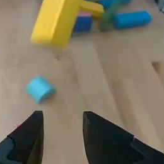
Operator: Depth of the small cyan block at pixel <40, 89> from the viewer? A rough figure will do. Reply in plain English.
Robot: Looks like 0.30 m.
Operator: I'd like the distance from the camera to the spot at <34, 163>. A rough figure will do. Reply in plain English.
Robot: Somewhere near 0.07 m.
Operator: Of the spot at <119, 156> and the spot at <17, 71>, which one is farther from the camera? Reply in plain English.
Robot: The spot at <17, 71> is deeper.
